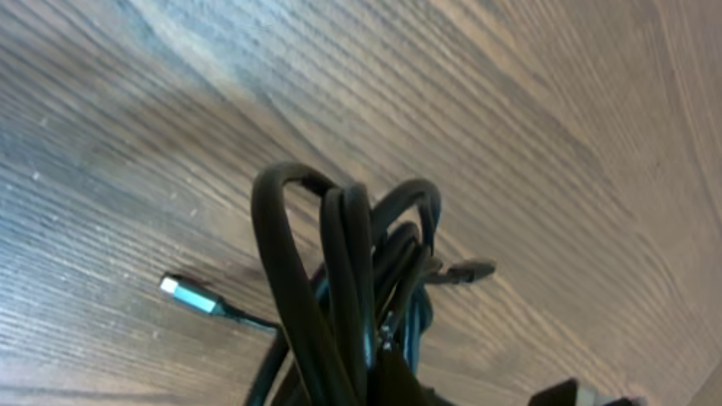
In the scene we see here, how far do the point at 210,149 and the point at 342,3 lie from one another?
9.3cm

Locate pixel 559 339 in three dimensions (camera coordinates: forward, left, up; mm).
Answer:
(454, -191, -132)

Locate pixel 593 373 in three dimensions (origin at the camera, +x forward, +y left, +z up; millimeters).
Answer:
(520, -257, -188)

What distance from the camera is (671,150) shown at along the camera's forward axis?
1.368 feet

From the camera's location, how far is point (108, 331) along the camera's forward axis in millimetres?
231

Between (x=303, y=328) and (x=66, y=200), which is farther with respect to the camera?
(x=66, y=200)

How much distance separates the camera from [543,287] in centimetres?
40.3

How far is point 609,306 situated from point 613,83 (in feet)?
0.804

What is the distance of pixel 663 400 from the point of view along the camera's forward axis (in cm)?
67.7

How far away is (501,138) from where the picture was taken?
1.011ft

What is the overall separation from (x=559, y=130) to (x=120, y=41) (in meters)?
0.279

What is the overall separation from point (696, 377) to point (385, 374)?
847 mm

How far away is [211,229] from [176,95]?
6.8 centimetres

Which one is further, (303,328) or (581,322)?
(581,322)

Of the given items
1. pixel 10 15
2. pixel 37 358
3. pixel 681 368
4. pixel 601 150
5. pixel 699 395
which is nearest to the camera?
pixel 10 15

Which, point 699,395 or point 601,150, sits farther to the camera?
point 699,395

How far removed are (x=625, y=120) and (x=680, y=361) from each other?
46.5 centimetres

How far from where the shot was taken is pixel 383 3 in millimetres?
231

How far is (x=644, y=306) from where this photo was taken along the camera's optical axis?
51.8 cm

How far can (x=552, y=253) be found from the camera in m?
0.390

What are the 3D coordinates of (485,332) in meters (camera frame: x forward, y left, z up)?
(0.387, -0.102, -0.106)

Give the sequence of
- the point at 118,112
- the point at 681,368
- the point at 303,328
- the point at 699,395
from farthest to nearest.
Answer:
1. the point at 699,395
2. the point at 681,368
3. the point at 118,112
4. the point at 303,328

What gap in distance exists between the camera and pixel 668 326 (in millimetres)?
578
